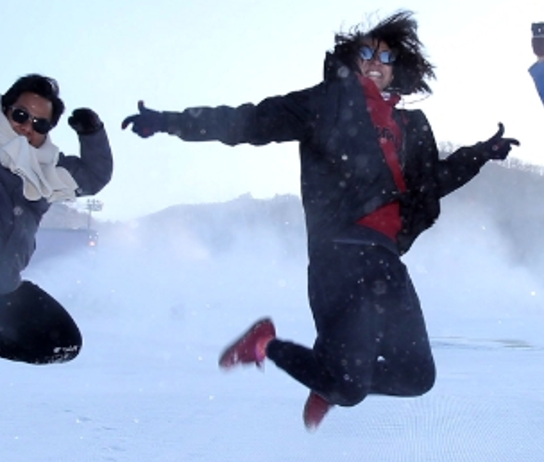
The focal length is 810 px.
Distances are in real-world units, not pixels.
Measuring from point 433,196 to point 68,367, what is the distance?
33.0ft

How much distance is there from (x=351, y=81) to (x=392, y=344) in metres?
1.11

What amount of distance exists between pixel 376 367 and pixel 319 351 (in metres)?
0.27

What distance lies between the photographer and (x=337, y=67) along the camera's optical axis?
3.51 meters

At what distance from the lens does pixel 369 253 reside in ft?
10.7

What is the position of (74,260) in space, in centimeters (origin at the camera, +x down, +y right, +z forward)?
(101, -660, 2750)

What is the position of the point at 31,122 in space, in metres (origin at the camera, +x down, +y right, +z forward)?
(-0.45, -1.01, 3.53)

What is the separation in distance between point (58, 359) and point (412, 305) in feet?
4.94

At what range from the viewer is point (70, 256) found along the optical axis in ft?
90.5

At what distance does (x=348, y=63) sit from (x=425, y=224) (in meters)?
0.76

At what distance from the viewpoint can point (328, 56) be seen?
11.7 ft

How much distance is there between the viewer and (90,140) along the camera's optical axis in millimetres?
3803

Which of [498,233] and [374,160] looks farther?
[498,233]

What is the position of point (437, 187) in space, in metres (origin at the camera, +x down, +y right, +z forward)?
(-0.18, 0.67, 3.31)

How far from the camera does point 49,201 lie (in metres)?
3.60

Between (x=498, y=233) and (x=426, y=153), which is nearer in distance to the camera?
(x=426, y=153)

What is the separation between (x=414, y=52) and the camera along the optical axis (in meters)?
3.60

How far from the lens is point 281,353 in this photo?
330 cm

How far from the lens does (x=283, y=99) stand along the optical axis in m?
3.37

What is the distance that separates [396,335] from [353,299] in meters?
0.25
